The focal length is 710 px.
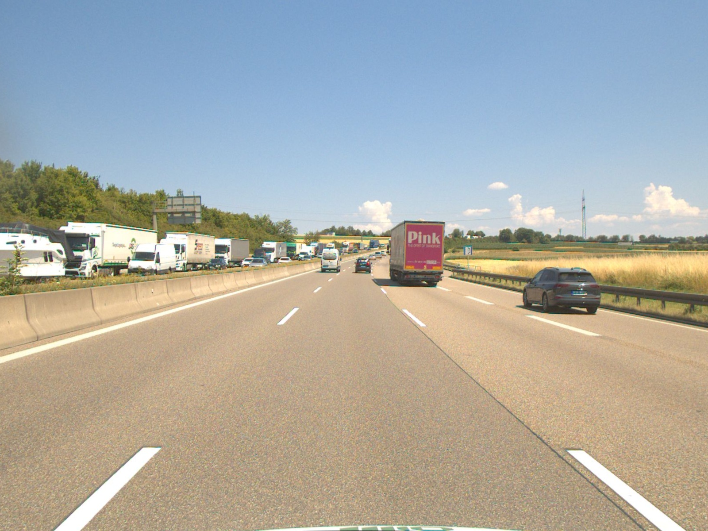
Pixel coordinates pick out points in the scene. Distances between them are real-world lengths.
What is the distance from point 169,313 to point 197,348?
8424mm

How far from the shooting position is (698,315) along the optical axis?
20.5m

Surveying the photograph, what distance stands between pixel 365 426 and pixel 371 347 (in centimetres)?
622

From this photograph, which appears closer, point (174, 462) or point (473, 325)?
point (174, 462)

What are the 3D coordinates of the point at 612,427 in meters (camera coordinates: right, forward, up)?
(2.49, 6.89, -1.49)

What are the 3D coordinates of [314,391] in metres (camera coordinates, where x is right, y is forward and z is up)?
(-0.47, 8.48, -1.43)

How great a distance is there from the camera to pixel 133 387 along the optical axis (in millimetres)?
8565

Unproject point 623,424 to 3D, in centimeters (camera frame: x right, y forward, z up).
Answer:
(264, 700, -148)

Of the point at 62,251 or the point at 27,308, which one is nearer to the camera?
the point at 27,308

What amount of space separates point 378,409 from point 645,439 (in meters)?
2.66

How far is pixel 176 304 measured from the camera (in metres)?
24.1

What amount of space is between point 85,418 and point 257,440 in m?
1.92

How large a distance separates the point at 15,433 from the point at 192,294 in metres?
20.9

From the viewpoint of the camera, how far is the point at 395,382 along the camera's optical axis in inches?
368

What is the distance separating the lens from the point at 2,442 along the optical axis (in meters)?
6.05

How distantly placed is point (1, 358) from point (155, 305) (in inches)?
424

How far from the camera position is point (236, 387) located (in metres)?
8.72

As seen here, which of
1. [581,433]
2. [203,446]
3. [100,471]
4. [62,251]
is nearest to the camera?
[100,471]

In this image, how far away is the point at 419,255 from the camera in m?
44.2

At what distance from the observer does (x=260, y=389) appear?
28.2 ft

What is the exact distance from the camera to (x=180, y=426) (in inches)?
264

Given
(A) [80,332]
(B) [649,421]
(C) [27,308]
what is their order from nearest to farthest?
1. (B) [649,421]
2. (C) [27,308]
3. (A) [80,332]

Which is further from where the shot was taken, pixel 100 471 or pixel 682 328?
pixel 682 328
